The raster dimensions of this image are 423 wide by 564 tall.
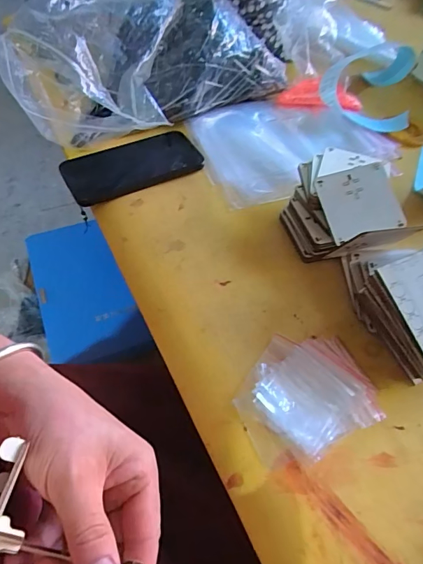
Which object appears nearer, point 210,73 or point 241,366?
point 241,366

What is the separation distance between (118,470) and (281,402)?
0.451 feet

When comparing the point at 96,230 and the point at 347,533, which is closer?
the point at 347,533

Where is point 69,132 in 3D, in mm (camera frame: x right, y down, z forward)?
(-171, -180, 497)

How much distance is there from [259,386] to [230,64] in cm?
41.4

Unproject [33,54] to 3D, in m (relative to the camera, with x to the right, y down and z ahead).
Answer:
(-0.219, -0.282, 0.510)

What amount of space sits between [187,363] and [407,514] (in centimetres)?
20.1

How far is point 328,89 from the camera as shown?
1.830ft

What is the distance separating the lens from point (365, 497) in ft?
0.983

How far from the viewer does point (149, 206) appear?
0.471 m

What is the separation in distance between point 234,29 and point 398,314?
16.26 inches

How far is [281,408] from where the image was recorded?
328 millimetres

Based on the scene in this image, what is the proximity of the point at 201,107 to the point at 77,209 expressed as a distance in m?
1.056

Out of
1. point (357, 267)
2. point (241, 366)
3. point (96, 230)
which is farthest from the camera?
point (96, 230)

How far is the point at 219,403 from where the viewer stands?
0.336 m

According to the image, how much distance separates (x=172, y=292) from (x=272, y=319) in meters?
0.100

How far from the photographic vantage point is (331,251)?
1.316 feet

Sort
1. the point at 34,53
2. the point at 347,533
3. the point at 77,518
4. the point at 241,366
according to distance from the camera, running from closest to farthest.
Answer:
1. the point at 77,518
2. the point at 347,533
3. the point at 241,366
4. the point at 34,53

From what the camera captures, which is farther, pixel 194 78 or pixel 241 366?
pixel 194 78

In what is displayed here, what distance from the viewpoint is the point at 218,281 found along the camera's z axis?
1.342 feet

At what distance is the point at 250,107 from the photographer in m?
0.587

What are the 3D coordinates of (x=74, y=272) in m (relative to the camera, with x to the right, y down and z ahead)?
(-0.276, -0.020, 0.829)

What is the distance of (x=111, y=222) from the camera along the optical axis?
46.0 centimetres
